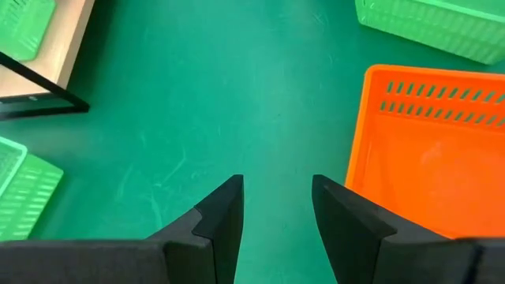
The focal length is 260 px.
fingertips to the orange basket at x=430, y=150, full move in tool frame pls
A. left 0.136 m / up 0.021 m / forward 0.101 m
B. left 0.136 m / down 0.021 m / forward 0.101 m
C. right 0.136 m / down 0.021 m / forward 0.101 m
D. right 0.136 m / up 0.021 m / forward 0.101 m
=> C
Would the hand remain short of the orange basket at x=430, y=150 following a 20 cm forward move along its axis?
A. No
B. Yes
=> A
